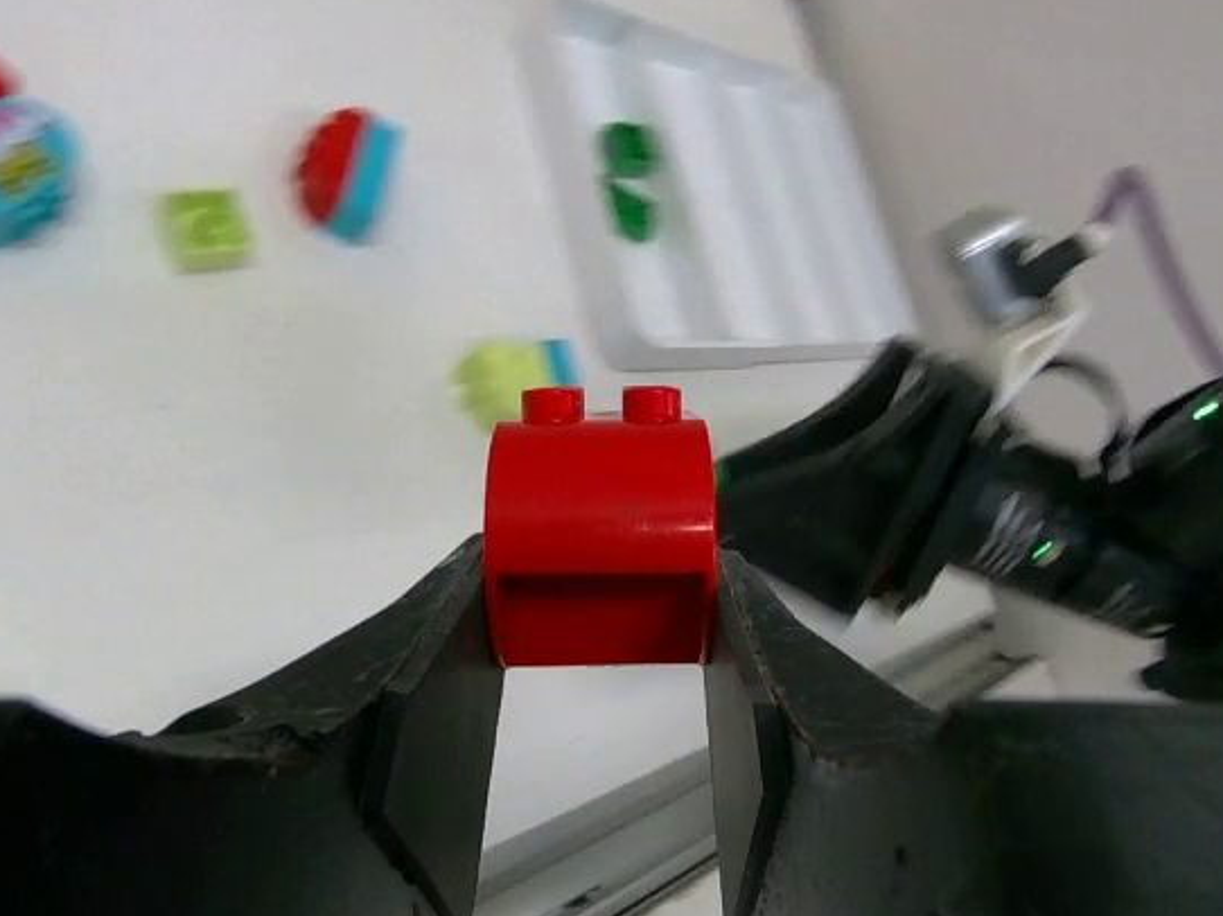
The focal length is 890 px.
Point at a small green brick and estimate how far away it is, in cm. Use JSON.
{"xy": [201, 219], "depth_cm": 41.4}
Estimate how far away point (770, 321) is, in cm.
71.9
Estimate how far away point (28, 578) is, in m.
0.346
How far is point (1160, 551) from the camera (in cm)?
31.8
